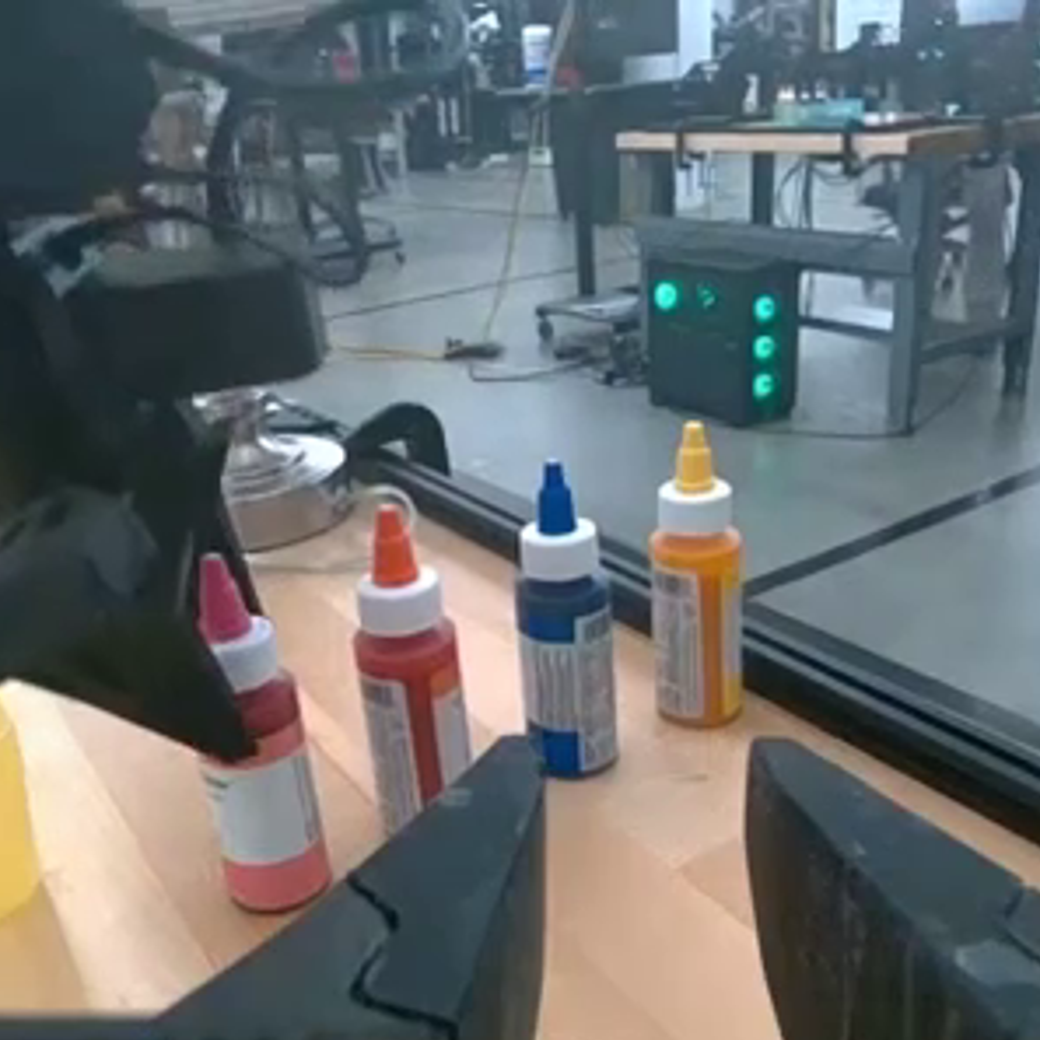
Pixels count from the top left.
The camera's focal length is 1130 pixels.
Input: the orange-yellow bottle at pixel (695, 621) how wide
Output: 3.4 cm.
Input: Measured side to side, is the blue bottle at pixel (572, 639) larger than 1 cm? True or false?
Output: True.
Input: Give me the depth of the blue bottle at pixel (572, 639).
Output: 40.5 cm.
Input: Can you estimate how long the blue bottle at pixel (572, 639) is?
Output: 11.9 cm.
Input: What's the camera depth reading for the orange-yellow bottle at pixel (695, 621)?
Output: 44.1 cm.
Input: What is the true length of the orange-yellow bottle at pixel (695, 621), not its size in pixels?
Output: 12.2 cm.
